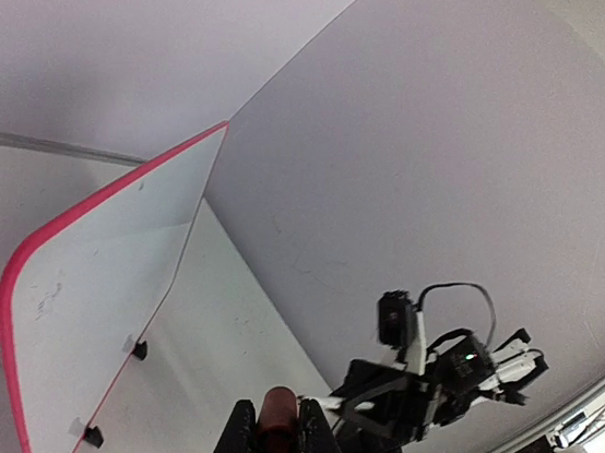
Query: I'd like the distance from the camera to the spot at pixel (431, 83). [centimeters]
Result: 74.3 cm
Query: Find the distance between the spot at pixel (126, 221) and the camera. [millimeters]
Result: 233 mm
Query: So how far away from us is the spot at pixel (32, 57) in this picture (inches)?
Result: 17.4 in
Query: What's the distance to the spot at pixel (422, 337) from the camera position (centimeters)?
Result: 33.9 cm
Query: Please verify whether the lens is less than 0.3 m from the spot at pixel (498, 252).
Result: no
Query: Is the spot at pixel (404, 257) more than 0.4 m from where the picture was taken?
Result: yes
